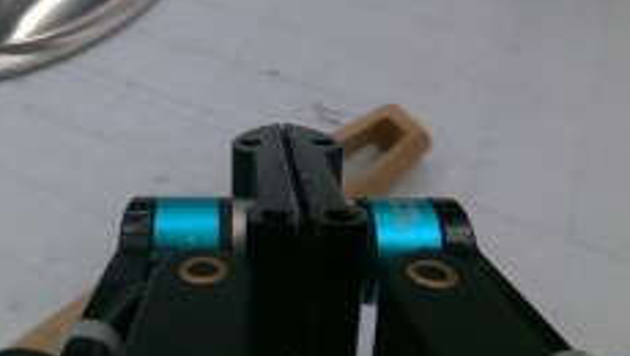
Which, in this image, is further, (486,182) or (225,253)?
(486,182)

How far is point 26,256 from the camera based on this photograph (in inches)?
5.31

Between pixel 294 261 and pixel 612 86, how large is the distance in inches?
5.35

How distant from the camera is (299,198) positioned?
0.082 m

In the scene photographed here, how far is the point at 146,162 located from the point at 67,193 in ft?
0.071

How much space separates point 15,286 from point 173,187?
0.044 metres

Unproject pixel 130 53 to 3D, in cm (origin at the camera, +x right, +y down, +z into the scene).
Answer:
(-5.6, -3.8, 17.2)

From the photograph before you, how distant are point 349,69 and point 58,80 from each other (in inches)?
3.34

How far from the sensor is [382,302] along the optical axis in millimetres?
71

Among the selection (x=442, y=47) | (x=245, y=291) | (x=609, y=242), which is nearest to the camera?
(x=245, y=291)

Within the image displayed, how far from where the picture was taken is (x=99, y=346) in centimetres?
5.9

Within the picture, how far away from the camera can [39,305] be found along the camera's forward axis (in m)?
0.129

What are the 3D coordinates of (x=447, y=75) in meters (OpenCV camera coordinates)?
(0.037, -0.030, 0.176)

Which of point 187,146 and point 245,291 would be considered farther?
point 187,146

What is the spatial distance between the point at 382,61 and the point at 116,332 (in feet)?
0.432

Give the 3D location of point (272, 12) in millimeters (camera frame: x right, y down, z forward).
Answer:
(-14, -52, 186)

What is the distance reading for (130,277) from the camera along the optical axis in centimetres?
7.1

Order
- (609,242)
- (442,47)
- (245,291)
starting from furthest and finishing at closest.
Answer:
(442,47) > (609,242) > (245,291)

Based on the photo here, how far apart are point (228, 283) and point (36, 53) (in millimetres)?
134

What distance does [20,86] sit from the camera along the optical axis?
0.532 ft

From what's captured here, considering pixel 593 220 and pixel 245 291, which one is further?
pixel 593 220

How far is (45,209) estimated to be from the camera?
0.142 meters

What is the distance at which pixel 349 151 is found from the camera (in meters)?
0.148
